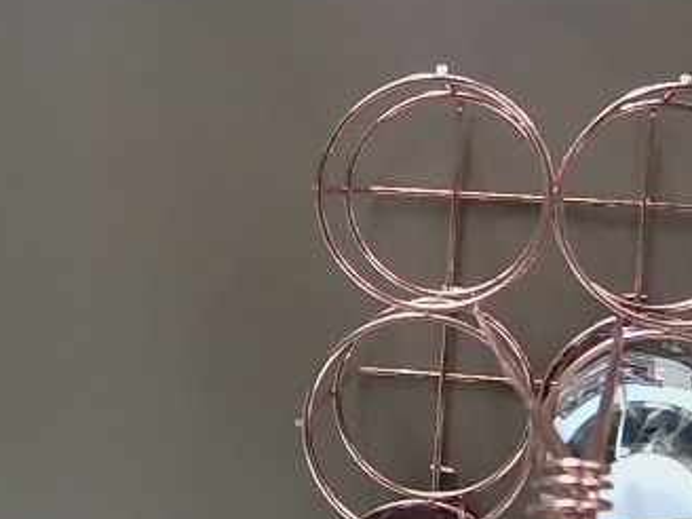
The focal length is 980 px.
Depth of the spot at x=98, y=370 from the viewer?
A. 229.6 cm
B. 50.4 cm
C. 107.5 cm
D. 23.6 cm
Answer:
B
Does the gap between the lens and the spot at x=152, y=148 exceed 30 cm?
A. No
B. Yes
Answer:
B
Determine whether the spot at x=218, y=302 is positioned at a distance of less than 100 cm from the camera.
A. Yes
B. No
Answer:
A
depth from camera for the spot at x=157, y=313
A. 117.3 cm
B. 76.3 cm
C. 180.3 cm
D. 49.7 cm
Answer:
D
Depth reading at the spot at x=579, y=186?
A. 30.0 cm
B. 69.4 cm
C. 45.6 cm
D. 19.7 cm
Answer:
C
